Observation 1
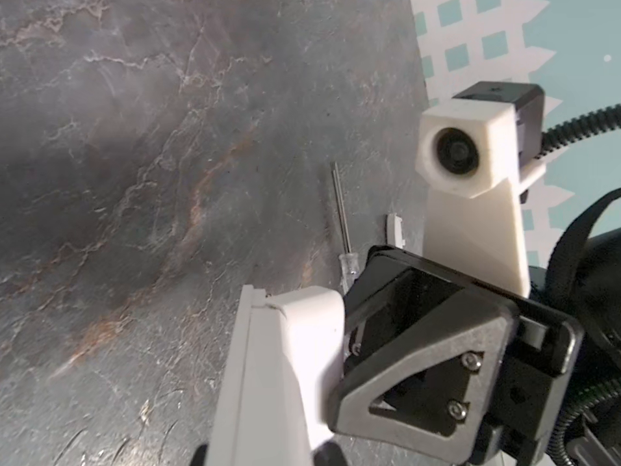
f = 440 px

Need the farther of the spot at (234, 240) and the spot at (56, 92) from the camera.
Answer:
spot at (234, 240)
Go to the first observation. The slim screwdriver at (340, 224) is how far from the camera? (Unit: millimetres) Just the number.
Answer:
369
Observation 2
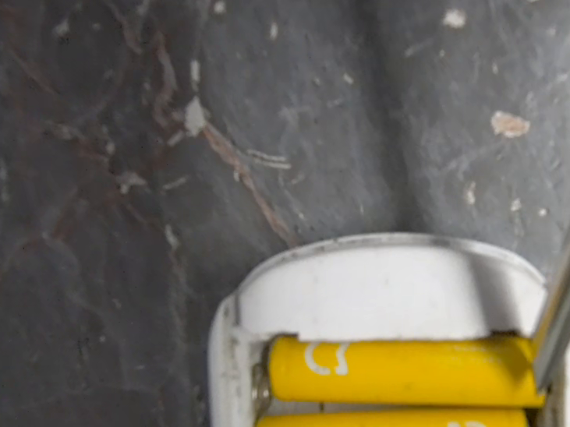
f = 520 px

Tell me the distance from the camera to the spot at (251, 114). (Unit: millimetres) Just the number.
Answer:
97
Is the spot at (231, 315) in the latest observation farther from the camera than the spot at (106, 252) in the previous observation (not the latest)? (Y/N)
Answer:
N
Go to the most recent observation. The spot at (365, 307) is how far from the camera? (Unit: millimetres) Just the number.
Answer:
75
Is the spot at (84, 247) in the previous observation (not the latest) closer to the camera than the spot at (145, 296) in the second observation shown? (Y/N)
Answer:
N
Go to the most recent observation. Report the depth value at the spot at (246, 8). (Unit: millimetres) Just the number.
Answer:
98
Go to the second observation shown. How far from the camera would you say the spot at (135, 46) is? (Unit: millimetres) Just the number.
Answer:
101
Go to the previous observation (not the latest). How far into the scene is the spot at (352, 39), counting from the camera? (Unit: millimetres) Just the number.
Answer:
428
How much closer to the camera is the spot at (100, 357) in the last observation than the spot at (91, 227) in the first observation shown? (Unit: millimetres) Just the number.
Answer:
71
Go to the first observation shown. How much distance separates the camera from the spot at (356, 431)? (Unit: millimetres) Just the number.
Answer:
161
